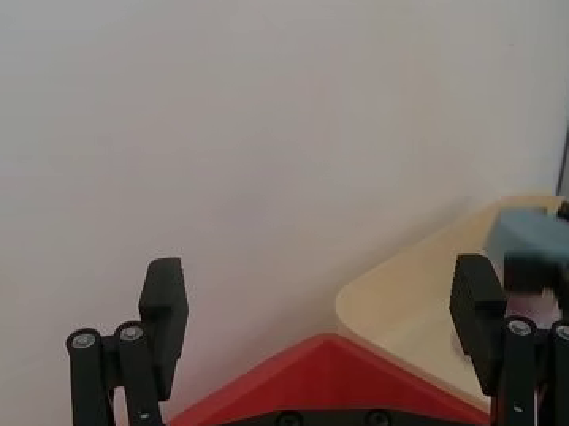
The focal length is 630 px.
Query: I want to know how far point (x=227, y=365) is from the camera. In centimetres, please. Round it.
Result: 48 cm from the camera.
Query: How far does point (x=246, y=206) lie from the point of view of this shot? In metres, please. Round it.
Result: That's 0.45 m.
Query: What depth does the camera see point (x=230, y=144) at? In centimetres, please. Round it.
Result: Close to 42 cm.
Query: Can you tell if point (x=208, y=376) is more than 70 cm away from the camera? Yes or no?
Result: no
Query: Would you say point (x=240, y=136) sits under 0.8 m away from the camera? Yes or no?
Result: yes
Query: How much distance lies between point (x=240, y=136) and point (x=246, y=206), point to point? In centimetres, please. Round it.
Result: Looks like 5 cm.
